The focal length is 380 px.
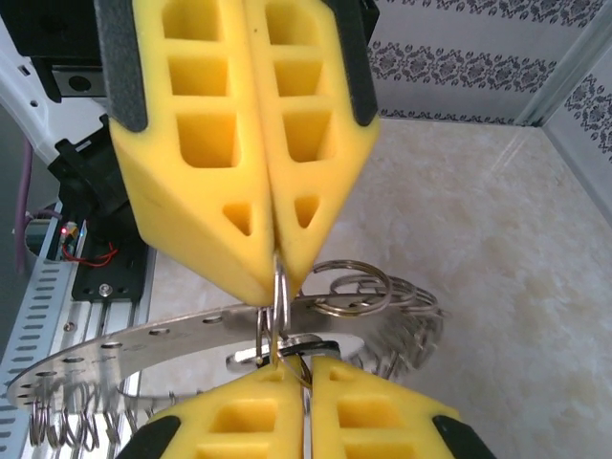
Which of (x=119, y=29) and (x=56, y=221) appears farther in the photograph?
(x=56, y=221)

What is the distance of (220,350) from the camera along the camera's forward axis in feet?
1.314

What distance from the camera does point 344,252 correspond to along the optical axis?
0.500 meters

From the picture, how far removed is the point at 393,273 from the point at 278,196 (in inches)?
17.50

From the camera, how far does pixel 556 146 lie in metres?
0.733

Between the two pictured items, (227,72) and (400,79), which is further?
(400,79)

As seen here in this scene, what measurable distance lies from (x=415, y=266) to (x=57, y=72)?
1.518 ft

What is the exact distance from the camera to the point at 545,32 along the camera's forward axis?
0.662m

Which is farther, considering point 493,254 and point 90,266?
point 493,254

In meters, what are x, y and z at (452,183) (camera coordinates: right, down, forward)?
(0.240, -0.083, 0.614)

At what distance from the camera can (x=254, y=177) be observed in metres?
0.066

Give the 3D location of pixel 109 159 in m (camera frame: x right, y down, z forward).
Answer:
(-0.186, -0.070, 0.353)

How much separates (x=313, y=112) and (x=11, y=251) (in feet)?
1.609

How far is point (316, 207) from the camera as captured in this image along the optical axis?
0.072 metres

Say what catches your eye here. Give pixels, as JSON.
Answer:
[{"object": "key", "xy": [320, 346]}, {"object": "keyring", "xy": [143, 339]}]

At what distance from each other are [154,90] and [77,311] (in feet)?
1.357

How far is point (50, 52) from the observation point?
9.9 centimetres

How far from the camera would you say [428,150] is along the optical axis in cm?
65.4
